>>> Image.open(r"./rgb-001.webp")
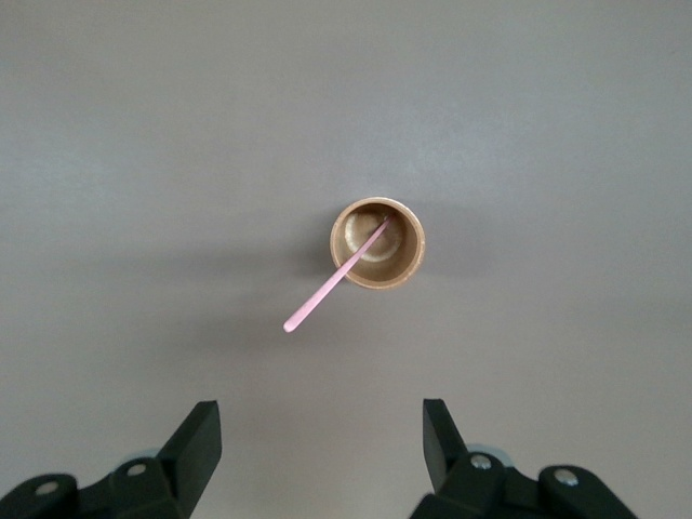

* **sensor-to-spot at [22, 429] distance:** 0.54 m.
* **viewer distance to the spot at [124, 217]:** 0.49 m.
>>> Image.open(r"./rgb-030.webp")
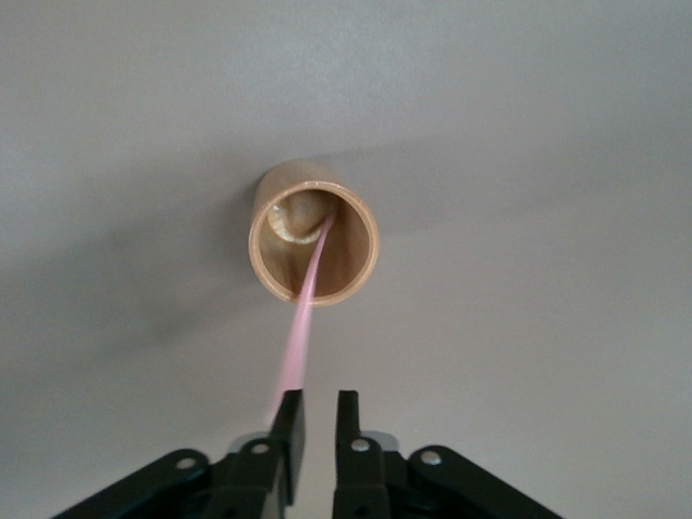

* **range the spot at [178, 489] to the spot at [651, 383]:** 0.60 m.
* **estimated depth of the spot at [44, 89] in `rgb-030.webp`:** 0.31 m.
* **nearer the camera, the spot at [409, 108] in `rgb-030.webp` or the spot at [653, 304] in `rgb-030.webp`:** The spot at [409, 108] in `rgb-030.webp`.
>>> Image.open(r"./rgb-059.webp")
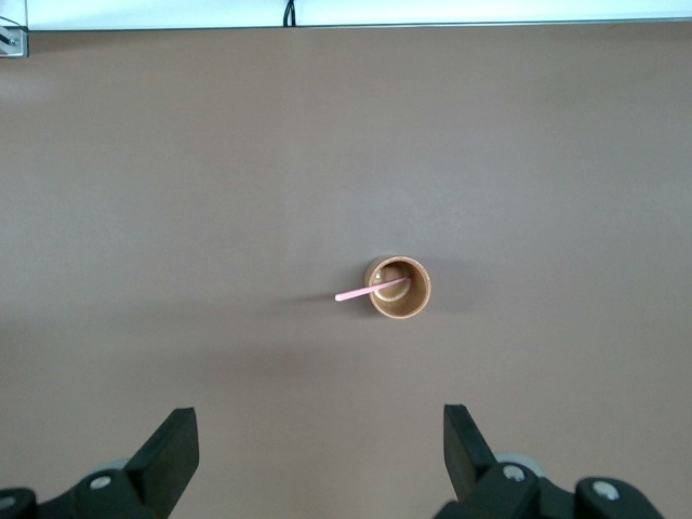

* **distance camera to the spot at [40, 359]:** 0.68 m.
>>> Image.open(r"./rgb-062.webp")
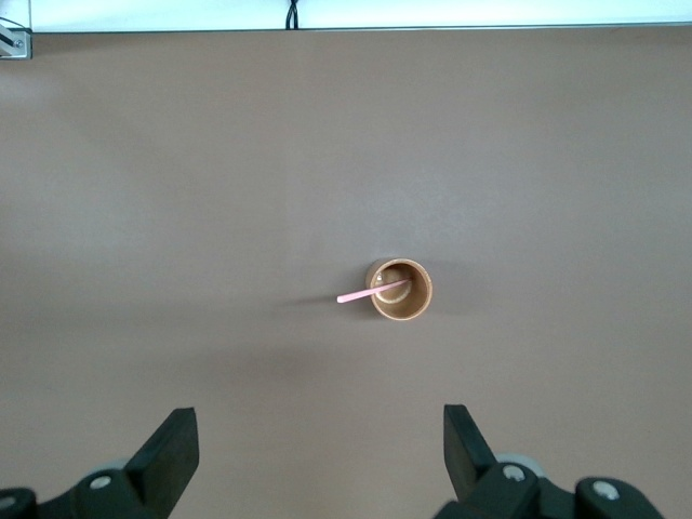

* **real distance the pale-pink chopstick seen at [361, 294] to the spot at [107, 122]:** 0.49 m.
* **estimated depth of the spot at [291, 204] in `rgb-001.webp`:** 0.48 m.
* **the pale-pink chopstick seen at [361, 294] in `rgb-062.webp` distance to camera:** 0.61 m.
